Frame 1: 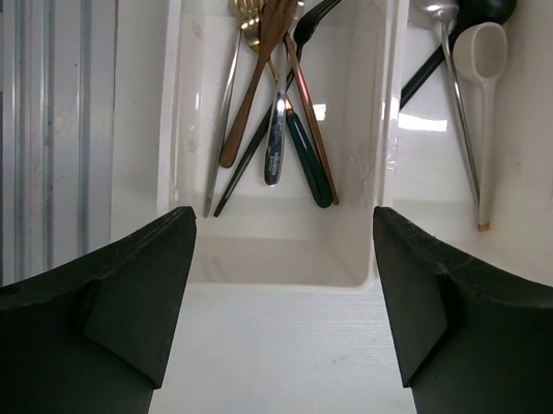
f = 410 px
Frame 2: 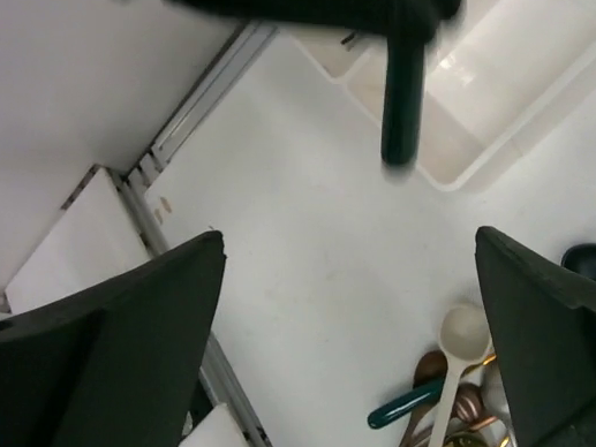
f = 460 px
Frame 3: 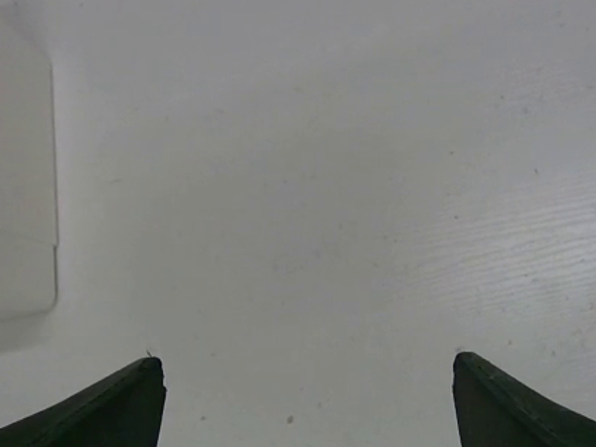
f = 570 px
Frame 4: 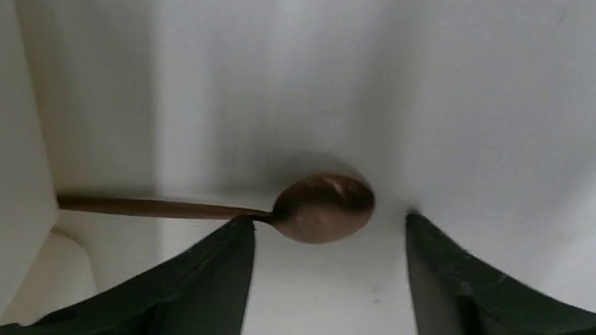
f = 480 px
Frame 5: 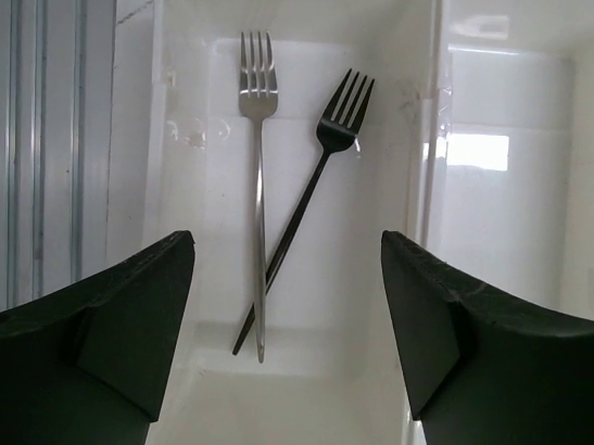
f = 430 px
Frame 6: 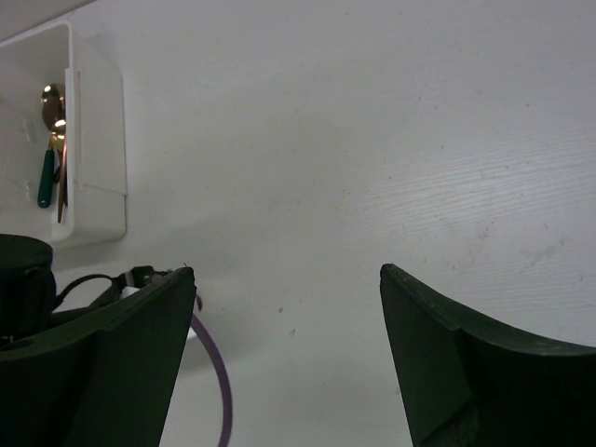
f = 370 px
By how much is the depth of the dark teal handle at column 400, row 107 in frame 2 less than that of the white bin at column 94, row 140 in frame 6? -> 11.8 in
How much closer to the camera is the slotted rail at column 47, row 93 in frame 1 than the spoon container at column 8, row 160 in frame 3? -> 4.1 in
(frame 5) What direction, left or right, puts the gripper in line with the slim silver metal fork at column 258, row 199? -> Left
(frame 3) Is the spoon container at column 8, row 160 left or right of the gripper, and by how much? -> 9.6 in to the left
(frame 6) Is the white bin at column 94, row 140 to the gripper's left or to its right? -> Left
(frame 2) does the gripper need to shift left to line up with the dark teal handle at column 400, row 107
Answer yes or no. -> No
